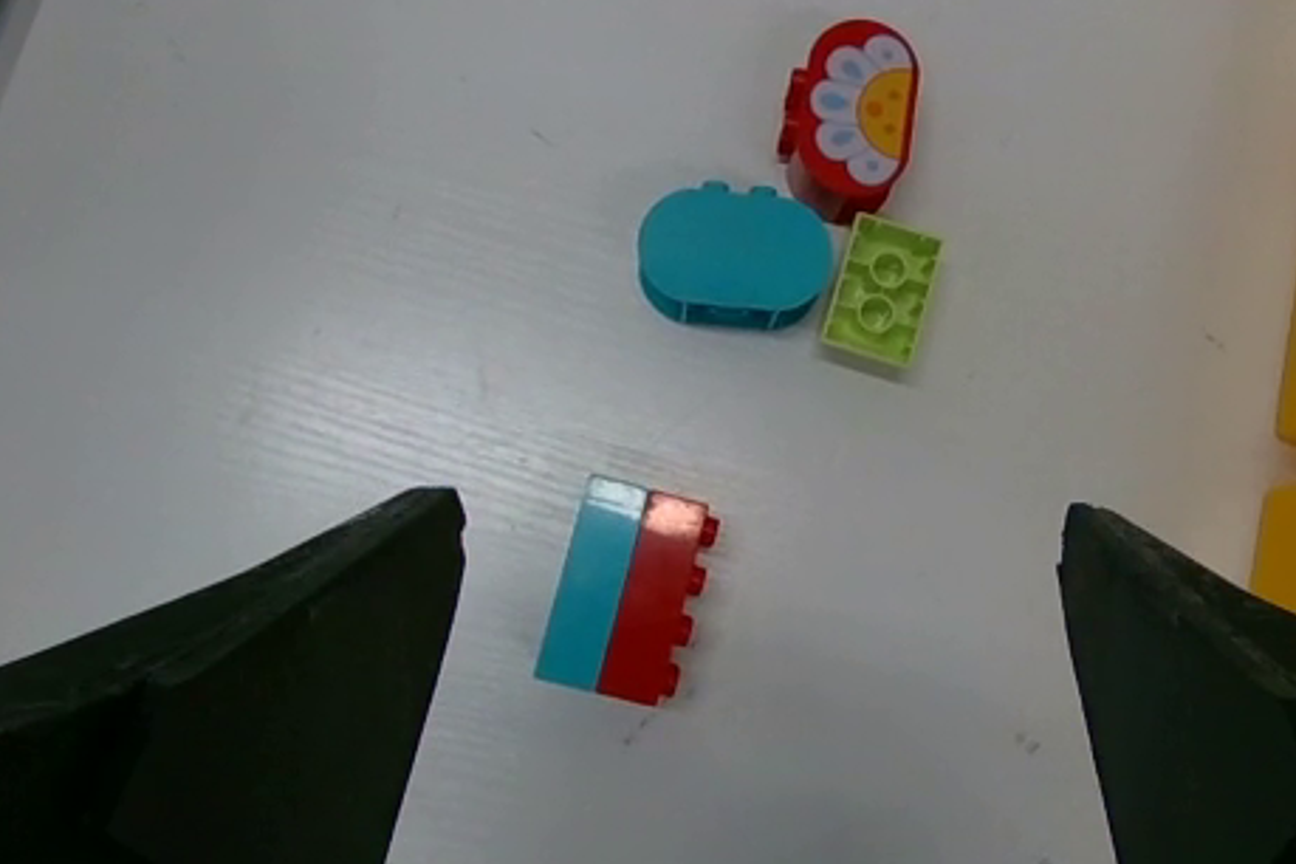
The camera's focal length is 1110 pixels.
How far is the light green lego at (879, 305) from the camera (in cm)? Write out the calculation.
Real span ~ 4.7 cm
Opposite edges: (863, 358), (904, 226)
Apparent span = sqrt((904 - 863)**2 + (358 - 226)**2) = 138 px
Distance from the camera = focal length * real span / apparent span = 1110 * 4.7 / 138 = 37.8 cm
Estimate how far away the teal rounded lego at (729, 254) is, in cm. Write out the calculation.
Real span ~ 6.3 cm
Opposite edges: (638, 247), (832, 263)
Apparent span = sqrt((832 - 638)**2 + (263 - 247)**2) = 195 px
Distance from the camera = focal length * real span / apparent span = 1110 * 6.3 / 195 = 35.9 cm
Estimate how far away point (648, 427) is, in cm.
37.7
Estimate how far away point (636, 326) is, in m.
0.38
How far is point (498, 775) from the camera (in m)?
0.35
